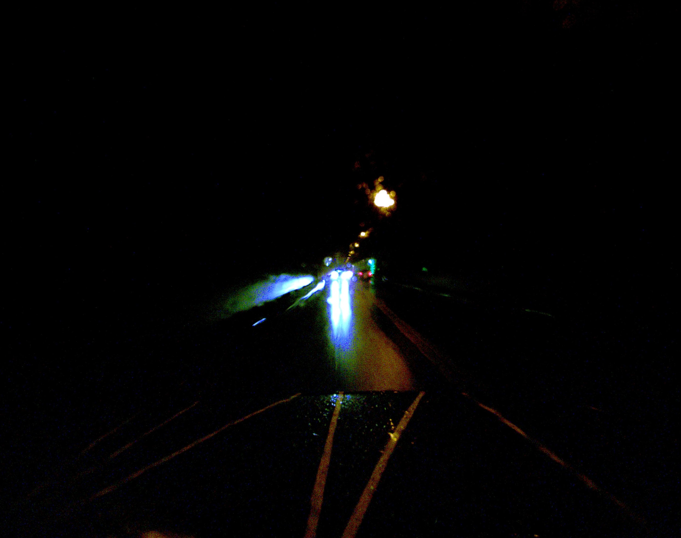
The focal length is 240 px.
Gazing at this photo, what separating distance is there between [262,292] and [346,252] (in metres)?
40.9

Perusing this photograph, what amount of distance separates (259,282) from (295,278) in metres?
7.69

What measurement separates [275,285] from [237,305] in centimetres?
456

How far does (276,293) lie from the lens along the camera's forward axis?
12.6 meters

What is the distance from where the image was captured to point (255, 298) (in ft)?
31.3

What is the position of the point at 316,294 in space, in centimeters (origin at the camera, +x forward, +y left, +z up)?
(1663, 175, -156)

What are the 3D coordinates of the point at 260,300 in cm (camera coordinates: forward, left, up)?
(1021, 347, -123)

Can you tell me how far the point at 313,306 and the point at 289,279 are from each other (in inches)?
221

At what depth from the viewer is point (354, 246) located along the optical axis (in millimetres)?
36101

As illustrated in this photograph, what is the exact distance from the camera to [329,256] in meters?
53.7

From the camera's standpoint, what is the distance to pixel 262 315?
8303 mm

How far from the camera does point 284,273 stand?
583 inches

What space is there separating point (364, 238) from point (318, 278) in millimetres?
11163

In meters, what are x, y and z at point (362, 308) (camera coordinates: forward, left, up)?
(10.12, -0.86, -1.54)

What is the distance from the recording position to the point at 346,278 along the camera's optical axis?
36.2m

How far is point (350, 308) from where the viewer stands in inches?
399

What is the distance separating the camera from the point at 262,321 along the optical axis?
7.46 metres
